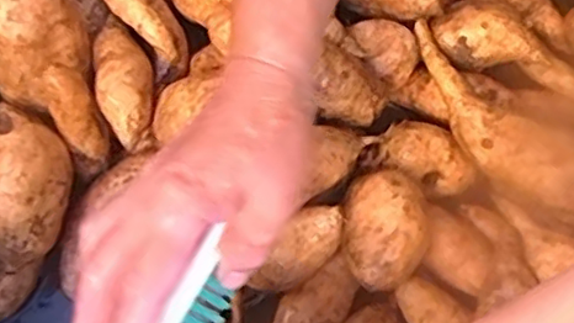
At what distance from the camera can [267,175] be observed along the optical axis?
30.1 cm

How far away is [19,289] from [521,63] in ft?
1.254

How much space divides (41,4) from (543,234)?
1.115 ft

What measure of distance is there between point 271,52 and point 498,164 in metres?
0.211

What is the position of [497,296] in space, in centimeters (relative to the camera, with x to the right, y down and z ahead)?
(12.3, 7.9, 43.1)

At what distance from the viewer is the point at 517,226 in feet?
1.468

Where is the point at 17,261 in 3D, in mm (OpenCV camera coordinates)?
(-168, 62, 434)

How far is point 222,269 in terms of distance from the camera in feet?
1.085

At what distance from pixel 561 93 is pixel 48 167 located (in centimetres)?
35.4

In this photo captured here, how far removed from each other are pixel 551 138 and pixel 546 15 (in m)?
0.145

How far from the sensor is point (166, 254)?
0.293 m

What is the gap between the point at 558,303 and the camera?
30.8 cm

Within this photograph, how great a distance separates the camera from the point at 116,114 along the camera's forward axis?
44.2 centimetres

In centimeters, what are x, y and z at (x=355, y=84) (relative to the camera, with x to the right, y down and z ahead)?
(4.2, -4.9, 44.8)

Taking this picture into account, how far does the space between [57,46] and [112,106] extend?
57 millimetres

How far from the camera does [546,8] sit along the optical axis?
54.9 centimetres

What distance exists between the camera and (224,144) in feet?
0.978

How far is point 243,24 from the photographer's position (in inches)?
12.44
